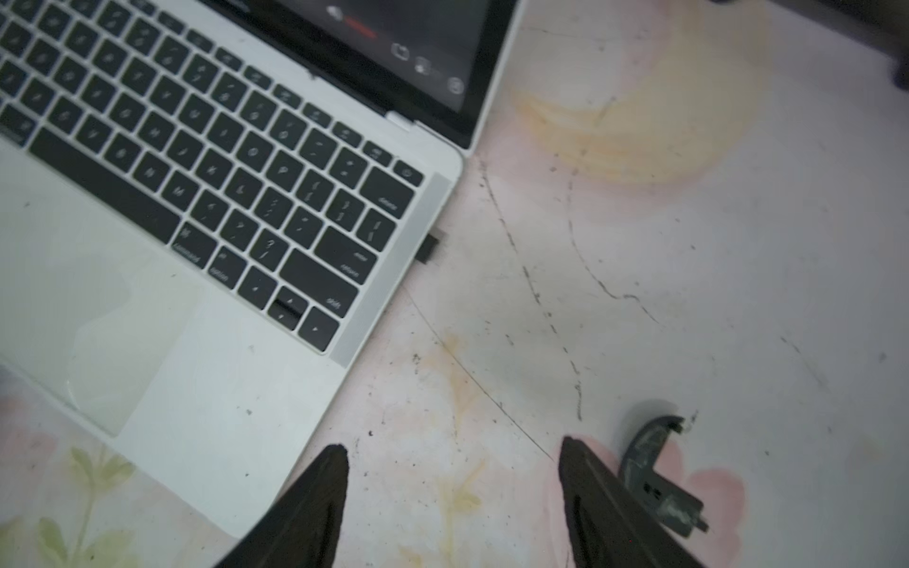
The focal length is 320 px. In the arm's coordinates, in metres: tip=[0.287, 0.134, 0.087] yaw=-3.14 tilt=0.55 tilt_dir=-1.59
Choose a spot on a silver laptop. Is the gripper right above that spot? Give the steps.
Silver laptop: at (235, 146)
Spot straight below the gripper: (450, 392)
Offset right in the image ≈ -0.117 m
Offset up in the image ≈ 0.121 m
Image right, in the arm's axes = (cos(yaw), sin(yaw)) = (cos(-3.14), sin(-3.14)) = (-1.000, -0.002)
Image up, in the arm's axes = (-sin(yaw), cos(yaw)) = (0.002, -1.000)
Move = offset right * image right + offset up * image up = -0.117 * (-1.000, -0.002) + 0.121 * (0.002, -1.000) = (0.117, -0.121) m
New position = tip + move = (0.287, 0.134) + (0.117, -0.121) = (0.404, 0.013) m
Length of the move = sqrt(0.117^2 + (-0.121)^2) = 0.168 m
Lined up (within 0.02 m)? 0.168 >= 0.02, so no
